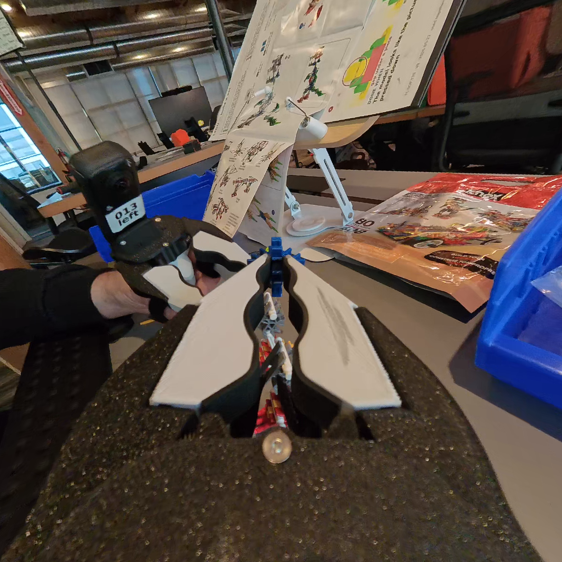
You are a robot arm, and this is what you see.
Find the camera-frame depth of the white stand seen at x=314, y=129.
0.292 meters
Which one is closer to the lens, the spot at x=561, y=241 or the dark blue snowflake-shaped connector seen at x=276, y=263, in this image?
the dark blue snowflake-shaped connector seen at x=276, y=263
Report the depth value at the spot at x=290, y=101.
0.322 meters
